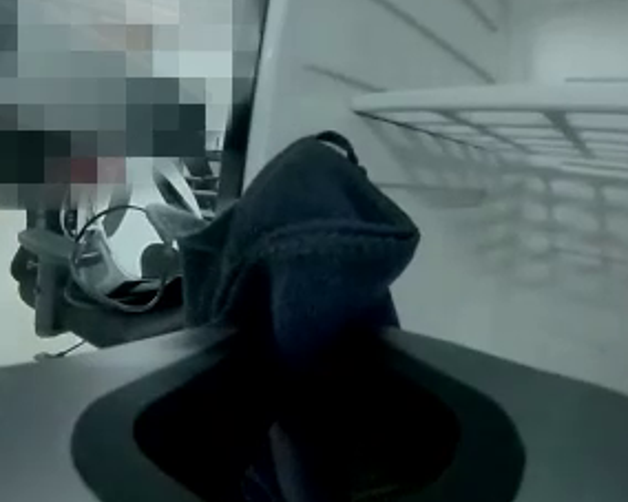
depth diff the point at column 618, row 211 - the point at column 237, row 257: 7.8 cm
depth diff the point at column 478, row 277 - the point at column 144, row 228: -50.8 cm
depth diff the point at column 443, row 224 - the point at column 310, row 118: 7.9 cm
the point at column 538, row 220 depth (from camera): 21.8 cm
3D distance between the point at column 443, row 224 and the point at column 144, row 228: 74.0 cm
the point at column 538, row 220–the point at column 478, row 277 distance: 6.1 cm
